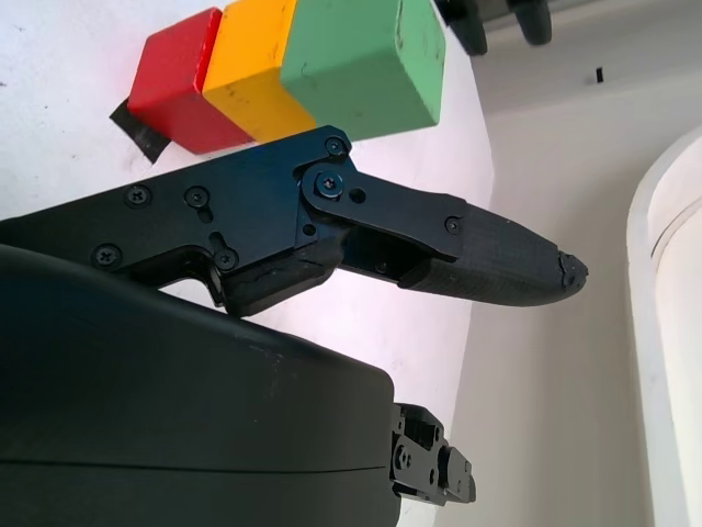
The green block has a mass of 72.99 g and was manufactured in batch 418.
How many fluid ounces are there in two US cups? 16 US fluid ounces
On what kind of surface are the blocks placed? A plain white surface
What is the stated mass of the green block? The stated mass of the green block is 72.99 g.
Need to know if the surface at <616, 184> is further from the camera than the green block near <368, 66>. Write 1 for yes and 0 for no. 1
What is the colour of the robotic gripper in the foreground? Black
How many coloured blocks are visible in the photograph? Three
